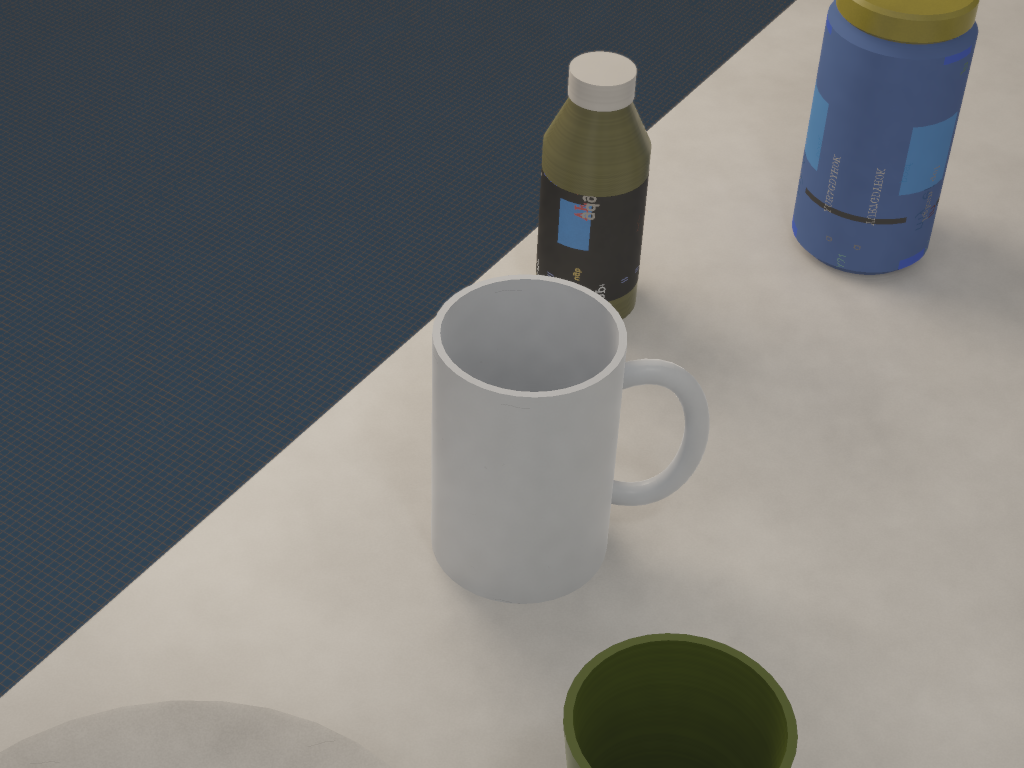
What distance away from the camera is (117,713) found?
0.628m

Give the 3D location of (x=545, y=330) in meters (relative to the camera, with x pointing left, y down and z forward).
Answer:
(-0.013, -0.021, 0.695)

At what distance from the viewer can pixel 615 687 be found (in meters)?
0.559

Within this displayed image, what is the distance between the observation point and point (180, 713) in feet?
2.067

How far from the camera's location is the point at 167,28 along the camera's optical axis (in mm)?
2826

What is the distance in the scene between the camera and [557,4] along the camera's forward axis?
2932mm

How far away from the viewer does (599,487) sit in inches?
26.60

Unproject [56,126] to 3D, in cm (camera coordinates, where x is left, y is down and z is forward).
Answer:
(68.2, -38.5, 259.2)

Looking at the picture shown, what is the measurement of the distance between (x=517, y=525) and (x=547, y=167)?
0.198 m

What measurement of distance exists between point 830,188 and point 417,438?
0.798 feet

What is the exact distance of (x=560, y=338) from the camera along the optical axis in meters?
0.695

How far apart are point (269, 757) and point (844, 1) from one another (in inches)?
16.93

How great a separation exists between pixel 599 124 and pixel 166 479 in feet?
4.432

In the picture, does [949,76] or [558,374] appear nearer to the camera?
[558,374]

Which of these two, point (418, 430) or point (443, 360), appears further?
point (418, 430)

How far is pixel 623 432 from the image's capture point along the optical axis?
77.8cm

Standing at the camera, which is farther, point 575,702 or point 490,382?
point 490,382
